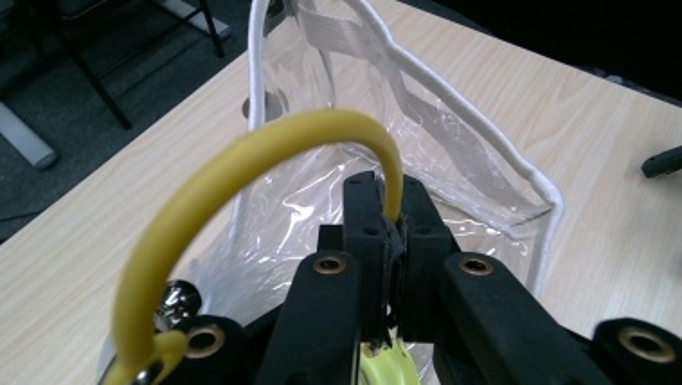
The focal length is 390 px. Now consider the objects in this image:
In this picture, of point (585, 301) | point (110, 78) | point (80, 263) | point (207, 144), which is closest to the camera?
point (585, 301)

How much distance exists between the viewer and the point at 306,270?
7.3 cm

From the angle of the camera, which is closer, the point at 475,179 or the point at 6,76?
the point at 475,179

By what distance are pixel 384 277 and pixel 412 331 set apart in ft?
0.045

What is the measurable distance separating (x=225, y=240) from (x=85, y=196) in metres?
0.158

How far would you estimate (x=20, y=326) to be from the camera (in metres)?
0.323

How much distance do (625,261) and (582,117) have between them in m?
0.162

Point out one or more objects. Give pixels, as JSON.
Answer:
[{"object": "yellow strap", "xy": [234, 186]}]

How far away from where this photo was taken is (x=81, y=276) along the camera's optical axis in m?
0.343

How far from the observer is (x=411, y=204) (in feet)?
0.317

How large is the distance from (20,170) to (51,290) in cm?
119.2

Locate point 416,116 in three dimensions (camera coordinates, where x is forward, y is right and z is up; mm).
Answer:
(230, 45, 45)

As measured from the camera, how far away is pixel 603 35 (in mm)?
862

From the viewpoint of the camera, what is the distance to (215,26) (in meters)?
1.514

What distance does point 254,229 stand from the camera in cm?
35.4

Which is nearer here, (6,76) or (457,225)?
(457,225)

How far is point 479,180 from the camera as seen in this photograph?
20.8 cm

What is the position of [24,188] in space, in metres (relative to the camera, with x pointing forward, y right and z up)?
(1.203, -0.974, 0.014)
